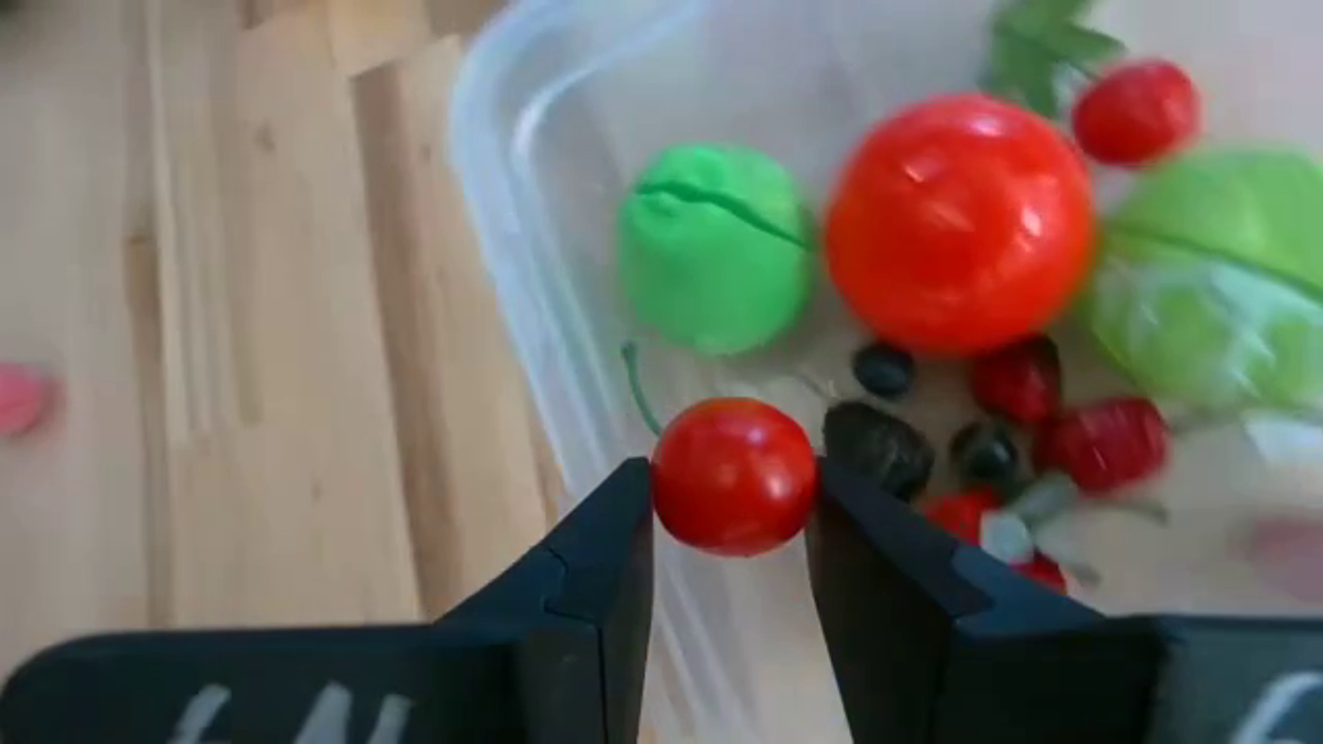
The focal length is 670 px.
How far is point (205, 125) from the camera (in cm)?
24.9
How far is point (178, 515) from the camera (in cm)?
22.0
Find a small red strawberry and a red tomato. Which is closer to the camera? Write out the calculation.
Small red strawberry: pixel (1013, 373), depth ≈ 16.0 cm
Red tomato: pixel (732, 455), depth ≈ 9.3 cm
Comparison: 9.3 < 16.0
Answer: red tomato
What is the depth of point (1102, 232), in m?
0.15
